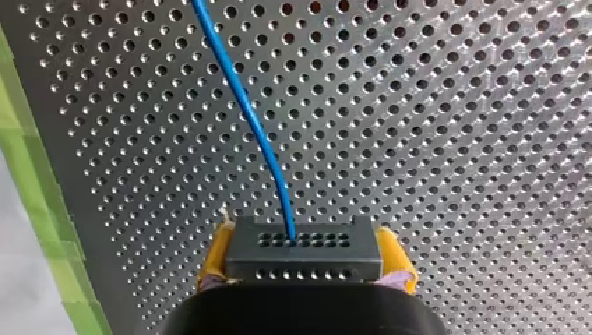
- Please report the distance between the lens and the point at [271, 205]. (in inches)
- Its depth is about 15.6 in.
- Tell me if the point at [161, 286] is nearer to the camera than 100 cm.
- yes
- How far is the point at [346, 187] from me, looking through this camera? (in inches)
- Depth: 15.1 in.
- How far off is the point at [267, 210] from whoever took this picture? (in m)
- I'd estimate 0.400 m.
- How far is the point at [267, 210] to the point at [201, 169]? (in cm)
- That's roughly 7.3 cm.
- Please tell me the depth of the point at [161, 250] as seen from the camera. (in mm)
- About 435 mm from the camera.
